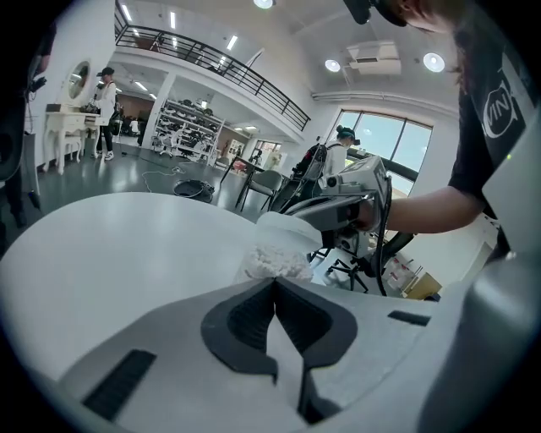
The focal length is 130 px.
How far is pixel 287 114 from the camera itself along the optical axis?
4355 millimetres

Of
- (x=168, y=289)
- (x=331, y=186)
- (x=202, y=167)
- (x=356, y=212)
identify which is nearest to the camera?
(x=168, y=289)

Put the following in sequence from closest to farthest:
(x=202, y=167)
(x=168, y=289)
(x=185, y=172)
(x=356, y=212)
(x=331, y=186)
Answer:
(x=168, y=289), (x=356, y=212), (x=331, y=186), (x=185, y=172), (x=202, y=167)

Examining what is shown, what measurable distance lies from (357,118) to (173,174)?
19.765 ft

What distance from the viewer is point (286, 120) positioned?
4.339m

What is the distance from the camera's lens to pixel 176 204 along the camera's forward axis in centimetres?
23.9

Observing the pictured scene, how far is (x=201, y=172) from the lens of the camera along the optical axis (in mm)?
2916

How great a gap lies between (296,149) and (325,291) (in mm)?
6074

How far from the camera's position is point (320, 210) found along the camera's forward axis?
0.140m

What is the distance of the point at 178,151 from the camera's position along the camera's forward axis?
10.517 ft

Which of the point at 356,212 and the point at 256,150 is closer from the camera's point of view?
the point at 356,212

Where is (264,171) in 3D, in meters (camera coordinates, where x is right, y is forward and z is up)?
(-0.113, 1.783, 0.626)

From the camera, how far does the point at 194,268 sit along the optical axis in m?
0.149

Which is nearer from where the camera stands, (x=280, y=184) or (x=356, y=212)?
(x=356, y=212)

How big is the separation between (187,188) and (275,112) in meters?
4.329

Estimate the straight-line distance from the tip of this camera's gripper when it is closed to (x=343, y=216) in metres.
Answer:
0.100

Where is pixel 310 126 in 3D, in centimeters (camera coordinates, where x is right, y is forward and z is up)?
(169.7, 485.1, 388.5)

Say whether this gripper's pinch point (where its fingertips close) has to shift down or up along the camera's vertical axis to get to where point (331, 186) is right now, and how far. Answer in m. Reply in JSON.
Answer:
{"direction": "up", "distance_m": 0.102}

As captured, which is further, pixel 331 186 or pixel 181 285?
pixel 331 186

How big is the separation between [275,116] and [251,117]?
92.8 centimetres

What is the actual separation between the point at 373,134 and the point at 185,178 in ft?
18.597

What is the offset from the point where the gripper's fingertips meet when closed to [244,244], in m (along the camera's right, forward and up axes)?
(-0.061, 0.132, -0.005)

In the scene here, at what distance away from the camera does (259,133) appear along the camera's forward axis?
5.374 m

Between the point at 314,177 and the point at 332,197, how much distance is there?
116.4 cm

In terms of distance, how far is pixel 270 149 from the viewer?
5551 millimetres

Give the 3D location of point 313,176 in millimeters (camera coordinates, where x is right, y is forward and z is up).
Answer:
(419, 1241, 391)

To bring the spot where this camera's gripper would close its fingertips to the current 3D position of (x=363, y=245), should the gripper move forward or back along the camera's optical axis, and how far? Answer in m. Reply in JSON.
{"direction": "forward", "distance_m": 0.070}
